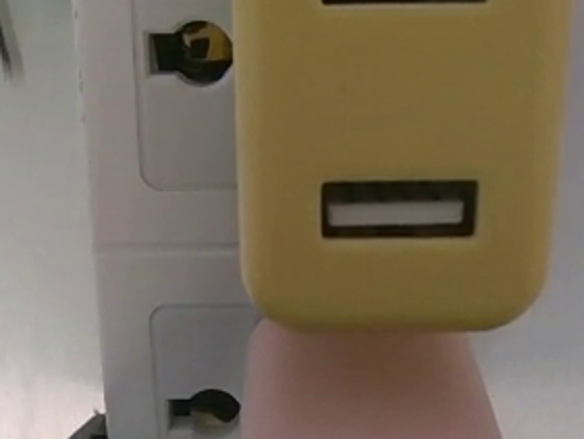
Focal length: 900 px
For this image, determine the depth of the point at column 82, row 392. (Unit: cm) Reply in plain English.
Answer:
The range from the camera to the point at column 82, row 392 is 15.9cm.
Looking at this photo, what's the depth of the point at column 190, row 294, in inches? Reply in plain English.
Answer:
In this image, the depth of the point at column 190, row 294 is roughly 4.4in.
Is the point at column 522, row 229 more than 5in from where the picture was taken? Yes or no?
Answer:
No.
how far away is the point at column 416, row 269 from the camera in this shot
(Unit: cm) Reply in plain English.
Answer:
The point at column 416, row 269 is at a depth of 7.9cm.
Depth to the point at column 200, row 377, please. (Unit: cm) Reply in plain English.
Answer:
The camera is separated from the point at column 200, row 377 by 11.6cm.
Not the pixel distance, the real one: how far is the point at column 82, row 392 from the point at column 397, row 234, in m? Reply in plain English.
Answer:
The real-world distance between the point at column 82, row 392 and the point at column 397, row 234 is approximately 0.098m.
